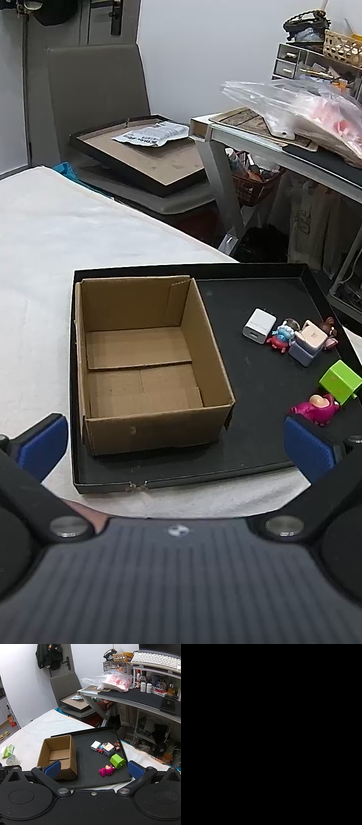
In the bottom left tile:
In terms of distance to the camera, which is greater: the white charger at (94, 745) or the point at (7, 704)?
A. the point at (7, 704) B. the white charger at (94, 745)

A

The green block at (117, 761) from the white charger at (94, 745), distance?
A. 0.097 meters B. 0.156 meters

B

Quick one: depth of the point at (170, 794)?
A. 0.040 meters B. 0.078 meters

A

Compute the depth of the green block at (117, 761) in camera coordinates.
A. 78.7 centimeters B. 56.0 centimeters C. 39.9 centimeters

C

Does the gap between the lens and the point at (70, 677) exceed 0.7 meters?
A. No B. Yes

B

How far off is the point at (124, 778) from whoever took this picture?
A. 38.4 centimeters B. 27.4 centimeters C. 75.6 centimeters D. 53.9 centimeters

A

